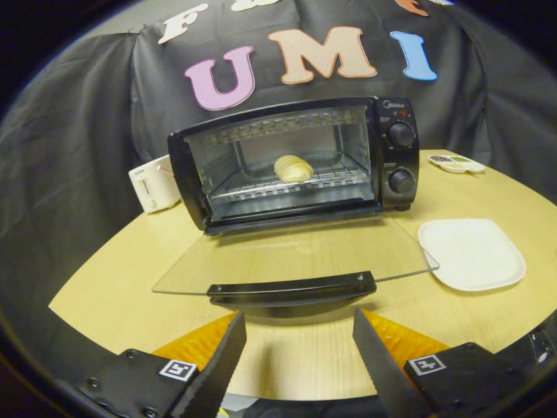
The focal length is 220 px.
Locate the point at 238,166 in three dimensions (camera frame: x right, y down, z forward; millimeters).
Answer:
(-95, -116, 497)

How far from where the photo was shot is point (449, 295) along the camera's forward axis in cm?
15.2

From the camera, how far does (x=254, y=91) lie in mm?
701

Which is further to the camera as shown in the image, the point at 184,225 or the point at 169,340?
the point at 184,225

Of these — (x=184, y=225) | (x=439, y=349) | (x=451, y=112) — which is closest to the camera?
(x=439, y=349)

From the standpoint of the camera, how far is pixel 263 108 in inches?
10.09

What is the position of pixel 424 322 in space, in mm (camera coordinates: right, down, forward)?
(131, 116, 139)

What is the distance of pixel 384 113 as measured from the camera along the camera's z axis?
238 mm

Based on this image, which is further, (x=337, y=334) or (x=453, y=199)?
(x=453, y=199)

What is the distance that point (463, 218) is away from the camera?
0.862ft

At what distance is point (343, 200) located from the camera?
12.93 inches

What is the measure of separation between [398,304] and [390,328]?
9.6cm

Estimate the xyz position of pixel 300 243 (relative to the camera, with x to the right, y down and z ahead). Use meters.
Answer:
(0.032, 0.059, 0.323)

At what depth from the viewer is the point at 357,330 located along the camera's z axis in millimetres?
115

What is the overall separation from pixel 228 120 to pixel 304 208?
0.614 feet

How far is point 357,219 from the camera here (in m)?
0.346

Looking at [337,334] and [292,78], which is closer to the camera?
[337,334]

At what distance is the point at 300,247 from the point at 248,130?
0.226 metres

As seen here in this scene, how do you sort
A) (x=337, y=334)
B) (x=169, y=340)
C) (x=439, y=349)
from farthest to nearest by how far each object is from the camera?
1. (x=169, y=340)
2. (x=337, y=334)
3. (x=439, y=349)

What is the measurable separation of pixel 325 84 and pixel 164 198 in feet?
2.255

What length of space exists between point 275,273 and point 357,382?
0.601ft

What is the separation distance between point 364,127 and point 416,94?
24.76 inches

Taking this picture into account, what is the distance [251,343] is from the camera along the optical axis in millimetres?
173
